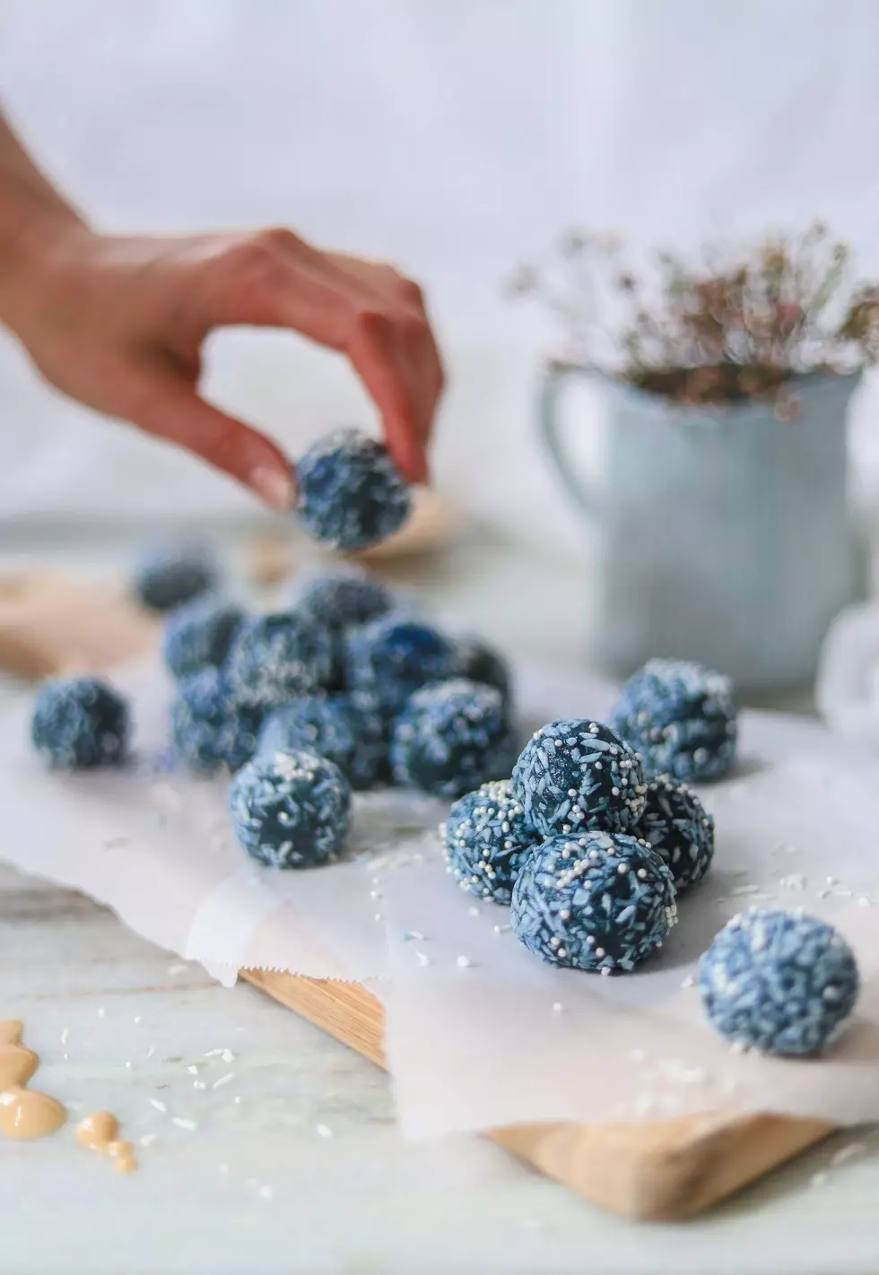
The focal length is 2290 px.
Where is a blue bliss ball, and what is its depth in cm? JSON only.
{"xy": [594, 902], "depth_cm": 48.0}
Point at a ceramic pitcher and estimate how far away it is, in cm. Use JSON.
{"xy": [715, 529], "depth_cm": 65.3}
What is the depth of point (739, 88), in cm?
81.4
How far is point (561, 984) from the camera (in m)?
0.48
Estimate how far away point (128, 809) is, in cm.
57.7
